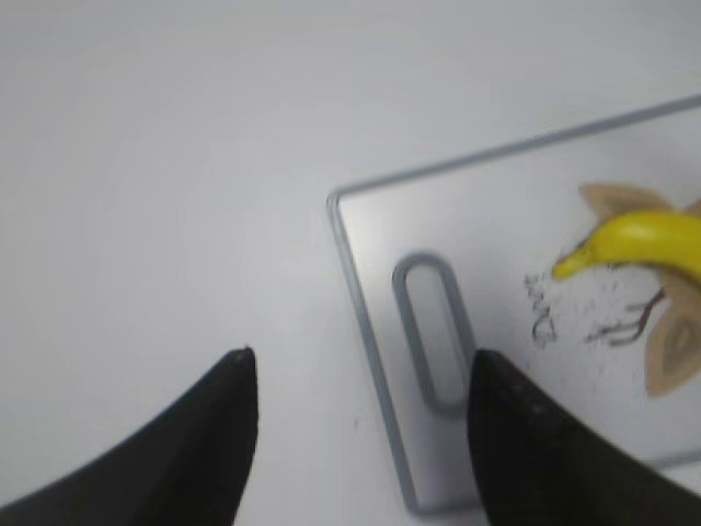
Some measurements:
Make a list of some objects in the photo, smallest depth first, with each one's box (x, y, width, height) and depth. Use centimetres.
yellow banana: [552, 210, 149, 73]; 29.2 cm
white cutting board: [330, 100, 371, 414]; 32.8 cm

